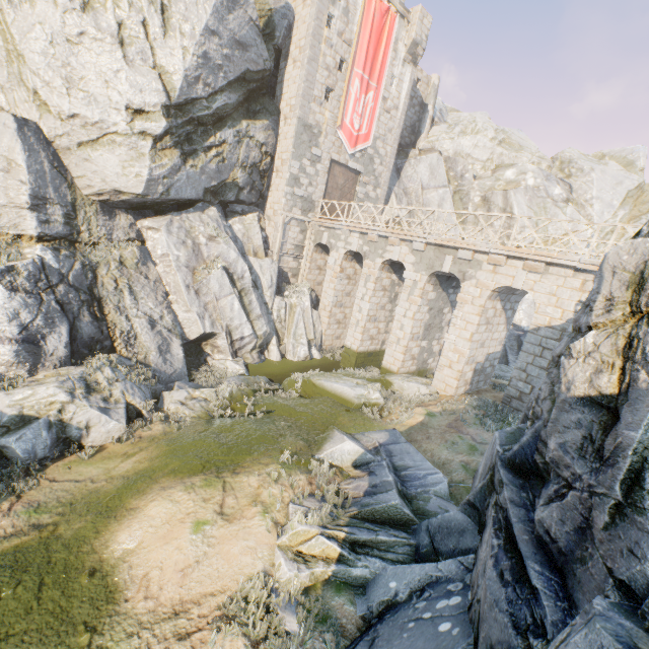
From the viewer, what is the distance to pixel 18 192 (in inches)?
464

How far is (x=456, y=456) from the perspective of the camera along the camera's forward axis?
10.0m

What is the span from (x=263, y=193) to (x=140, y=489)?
1789 cm

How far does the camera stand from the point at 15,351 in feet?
32.8

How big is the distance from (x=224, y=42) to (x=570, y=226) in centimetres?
2781

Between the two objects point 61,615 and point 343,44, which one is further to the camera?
point 343,44

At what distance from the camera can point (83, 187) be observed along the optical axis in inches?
555

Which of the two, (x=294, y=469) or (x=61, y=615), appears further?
(x=294, y=469)

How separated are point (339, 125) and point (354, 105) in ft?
5.23

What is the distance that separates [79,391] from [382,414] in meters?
10.2

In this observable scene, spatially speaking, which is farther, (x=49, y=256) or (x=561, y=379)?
(x=49, y=256)

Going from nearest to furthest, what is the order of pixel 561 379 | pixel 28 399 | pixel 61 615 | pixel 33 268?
pixel 561 379 < pixel 61 615 < pixel 28 399 < pixel 33 268

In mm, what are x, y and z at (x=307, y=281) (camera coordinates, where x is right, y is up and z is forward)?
(-1127, 2903, 21859)

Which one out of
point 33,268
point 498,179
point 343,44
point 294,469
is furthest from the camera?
point 498,179

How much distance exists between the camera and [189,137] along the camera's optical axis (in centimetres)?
1583

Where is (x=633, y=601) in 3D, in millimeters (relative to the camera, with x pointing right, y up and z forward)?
(2594, -2330, 2727)

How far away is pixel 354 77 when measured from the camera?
66.3ft

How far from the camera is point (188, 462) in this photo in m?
8.69

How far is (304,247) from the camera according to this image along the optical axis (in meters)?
22.1

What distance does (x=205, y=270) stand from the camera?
1627cm

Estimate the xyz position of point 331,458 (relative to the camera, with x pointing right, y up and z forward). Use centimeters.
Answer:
(19, -384, 928)

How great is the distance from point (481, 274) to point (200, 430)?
1232cm

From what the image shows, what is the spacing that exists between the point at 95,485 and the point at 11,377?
4593 millimetres
